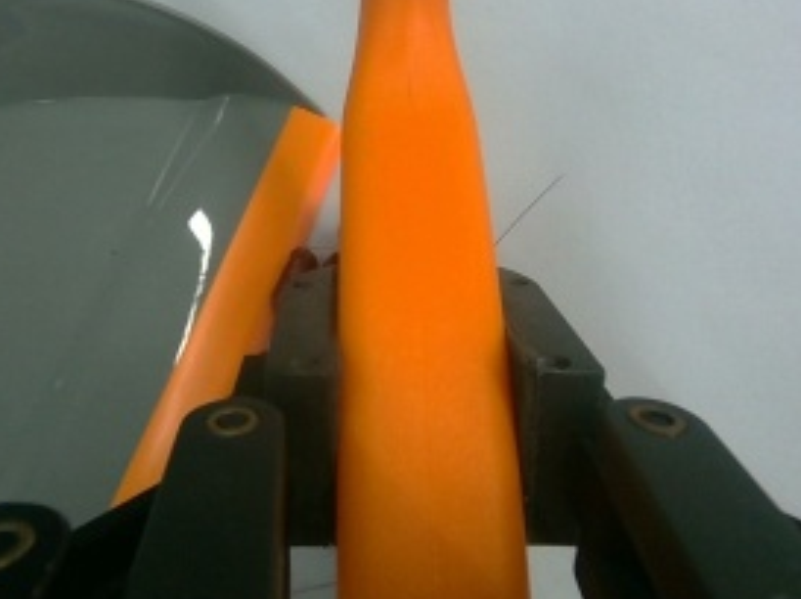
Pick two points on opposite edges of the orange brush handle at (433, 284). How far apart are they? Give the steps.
Physical span: about 2.2 cm
Edge pixels: (341, 284), (497, 284)
Span in pixels = 497 - 341 = 156 px
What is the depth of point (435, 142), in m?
0.10
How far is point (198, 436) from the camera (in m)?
0.07
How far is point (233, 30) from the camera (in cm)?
19.7
